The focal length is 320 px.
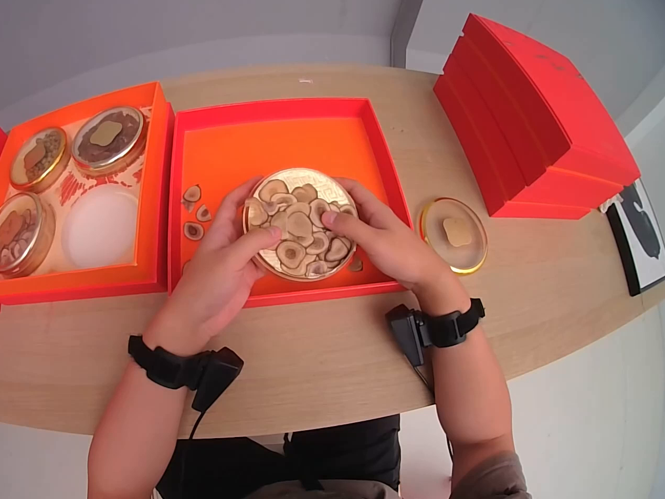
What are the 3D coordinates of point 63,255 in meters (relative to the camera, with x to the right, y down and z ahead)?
(-0.329, -0.001, 0.298)

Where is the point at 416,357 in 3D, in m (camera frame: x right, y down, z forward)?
(0.099, 0.119, 0.344)

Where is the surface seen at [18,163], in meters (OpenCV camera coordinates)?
(-0.457, -0.151, 0.299)

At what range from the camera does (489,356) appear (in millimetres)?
317

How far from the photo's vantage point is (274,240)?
29.0 centimetres

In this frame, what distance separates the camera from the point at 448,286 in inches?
12.38

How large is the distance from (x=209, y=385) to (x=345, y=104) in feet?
1.392

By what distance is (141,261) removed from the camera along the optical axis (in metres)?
0.288

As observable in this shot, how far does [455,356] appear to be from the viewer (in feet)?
1.043

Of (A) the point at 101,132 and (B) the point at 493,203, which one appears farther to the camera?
(B) the point at 493,203

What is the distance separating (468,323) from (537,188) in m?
0.226

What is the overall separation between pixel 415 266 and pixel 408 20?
3.416 ft

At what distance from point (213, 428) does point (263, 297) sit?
0.543 feet

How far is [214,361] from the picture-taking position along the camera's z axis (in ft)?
0.893

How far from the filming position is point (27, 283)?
0.248 meters

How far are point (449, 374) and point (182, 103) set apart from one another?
571 millimetres

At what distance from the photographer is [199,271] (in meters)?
0.260

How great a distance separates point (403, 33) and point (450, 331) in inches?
43.30

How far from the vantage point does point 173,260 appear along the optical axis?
33.2cm
